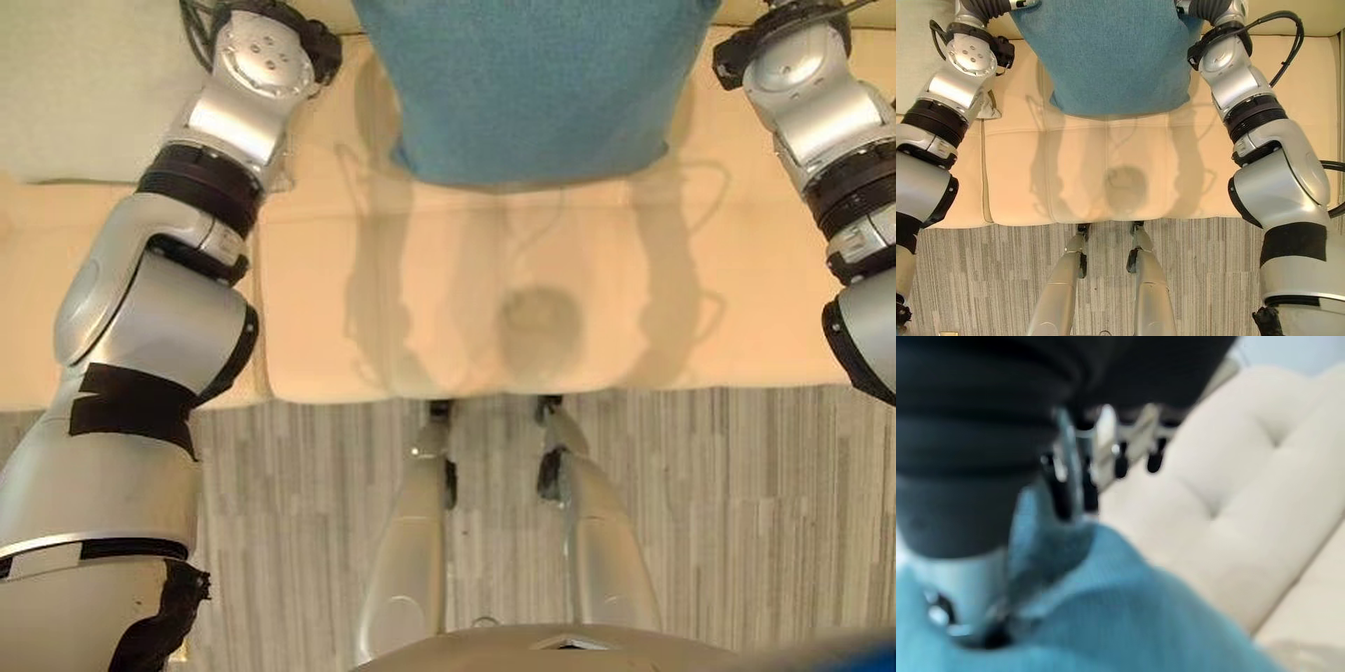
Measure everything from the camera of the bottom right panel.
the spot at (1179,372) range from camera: 6cm
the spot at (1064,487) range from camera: 9cm
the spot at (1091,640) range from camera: 7cm
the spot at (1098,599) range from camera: 8cm
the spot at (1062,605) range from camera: 8cm
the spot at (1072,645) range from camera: 7cm
